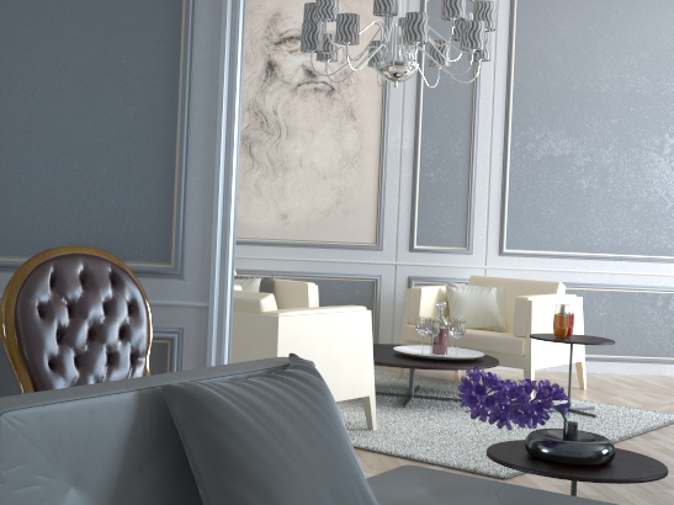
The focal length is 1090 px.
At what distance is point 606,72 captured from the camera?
730cm

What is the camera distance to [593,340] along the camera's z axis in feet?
18.4

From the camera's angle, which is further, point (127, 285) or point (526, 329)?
point (526, 329)

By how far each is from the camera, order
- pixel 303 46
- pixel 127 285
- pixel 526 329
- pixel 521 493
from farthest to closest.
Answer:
pixel 526 329 → pixel 303 46 → pixel 127 285 → pixel 521 493

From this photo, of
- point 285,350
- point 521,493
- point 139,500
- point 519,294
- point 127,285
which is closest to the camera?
point 139,500

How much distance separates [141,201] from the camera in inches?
128

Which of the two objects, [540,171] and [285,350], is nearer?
[285,350]

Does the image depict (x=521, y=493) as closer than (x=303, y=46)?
Yes

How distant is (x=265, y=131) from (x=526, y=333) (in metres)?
2.10

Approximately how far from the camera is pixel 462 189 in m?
7.17

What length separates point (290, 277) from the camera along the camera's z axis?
276 inches

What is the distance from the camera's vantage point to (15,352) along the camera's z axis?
9.22 feet

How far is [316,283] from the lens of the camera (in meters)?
7.03

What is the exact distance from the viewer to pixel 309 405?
1815 mm

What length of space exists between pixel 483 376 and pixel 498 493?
0.94ft

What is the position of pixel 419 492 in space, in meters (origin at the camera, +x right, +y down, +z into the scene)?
(0.17, 0.52, 2.40)

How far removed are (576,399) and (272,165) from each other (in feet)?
7.63

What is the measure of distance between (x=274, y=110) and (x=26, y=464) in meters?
5.64

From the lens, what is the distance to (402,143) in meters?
7.09

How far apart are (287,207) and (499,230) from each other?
4.56ft

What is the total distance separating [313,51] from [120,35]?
2465 millimetres

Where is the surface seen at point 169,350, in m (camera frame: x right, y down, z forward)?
(-0.50, 0.30, 3.27)

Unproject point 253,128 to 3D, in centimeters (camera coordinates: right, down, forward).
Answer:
(-53, -79, 693)
